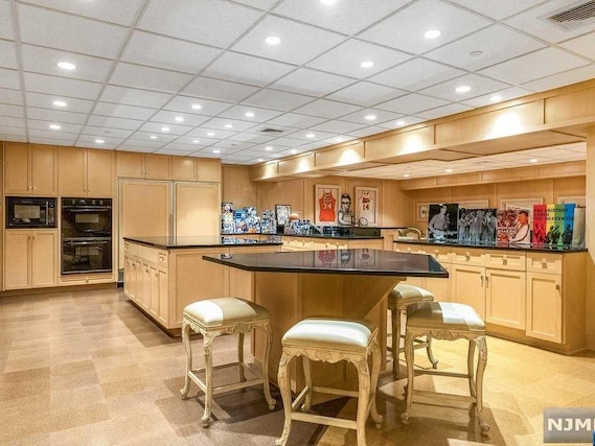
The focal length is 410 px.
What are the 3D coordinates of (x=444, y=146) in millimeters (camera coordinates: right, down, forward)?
(1813, -940, 5034)

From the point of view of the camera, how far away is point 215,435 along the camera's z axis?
2291 millimetres

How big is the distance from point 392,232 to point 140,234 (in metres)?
5.56

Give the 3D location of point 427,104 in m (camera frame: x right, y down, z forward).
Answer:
(1.42, -1.30, 4.49)

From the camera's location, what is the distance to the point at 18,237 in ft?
21.4

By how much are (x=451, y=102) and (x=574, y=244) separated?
6.33ft

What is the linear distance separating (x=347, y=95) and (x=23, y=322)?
181 inches

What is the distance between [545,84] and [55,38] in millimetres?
4073

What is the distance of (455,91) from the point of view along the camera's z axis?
401 centimetres

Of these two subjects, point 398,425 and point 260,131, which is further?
point 260,131

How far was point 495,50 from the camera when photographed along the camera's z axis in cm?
308

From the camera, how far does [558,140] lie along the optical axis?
4.45 meters

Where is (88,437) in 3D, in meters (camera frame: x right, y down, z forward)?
(-1.16, 1.19, 2.24)

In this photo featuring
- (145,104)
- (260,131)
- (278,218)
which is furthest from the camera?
(278,218)

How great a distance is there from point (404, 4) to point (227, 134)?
13.1 ft

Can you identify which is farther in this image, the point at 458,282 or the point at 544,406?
the point at 458,282

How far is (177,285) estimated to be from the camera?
421cm

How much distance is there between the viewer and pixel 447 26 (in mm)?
2714

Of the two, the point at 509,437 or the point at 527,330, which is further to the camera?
the point at 527,330

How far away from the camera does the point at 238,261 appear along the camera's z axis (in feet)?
8.37

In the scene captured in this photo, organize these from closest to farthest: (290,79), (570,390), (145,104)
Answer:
(570,390) → (290,79) → (145,104)

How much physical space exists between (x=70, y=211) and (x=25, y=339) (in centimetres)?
334

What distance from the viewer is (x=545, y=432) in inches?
92.2
